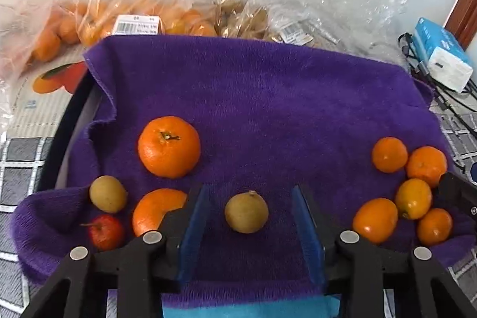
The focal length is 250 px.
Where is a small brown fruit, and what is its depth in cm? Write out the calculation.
Pixel: (246, 212)
Edges: (225, 218), (268, 208)
Size in the image = √((268 - 225)² + (218 - 208)²) = 44 px
True size ≈ 2.7 cm
Depth = focal length × true size / size in the image = 250 × 2.7 / 44 = 15.3 cm
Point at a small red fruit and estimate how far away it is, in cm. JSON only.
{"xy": [105, 230], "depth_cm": 12.2}
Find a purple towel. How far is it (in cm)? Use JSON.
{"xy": [254, 94], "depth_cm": 23.3}
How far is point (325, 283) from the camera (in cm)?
6.0
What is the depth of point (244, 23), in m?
0.256
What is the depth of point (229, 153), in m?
0.190
